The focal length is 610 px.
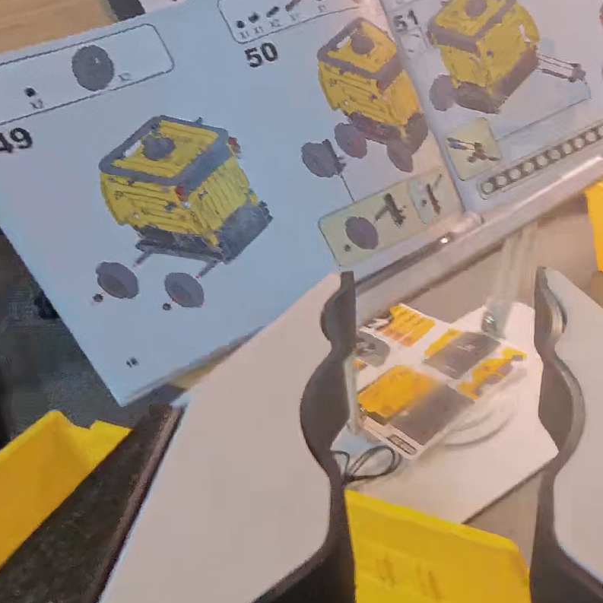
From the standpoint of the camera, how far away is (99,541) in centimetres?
7.9

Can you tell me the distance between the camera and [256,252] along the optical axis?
267 mm

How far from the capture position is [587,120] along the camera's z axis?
1.011 feet

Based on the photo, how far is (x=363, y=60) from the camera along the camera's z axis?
27.5cm

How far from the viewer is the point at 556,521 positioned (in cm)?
6.8

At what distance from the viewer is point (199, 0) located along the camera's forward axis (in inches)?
10.40
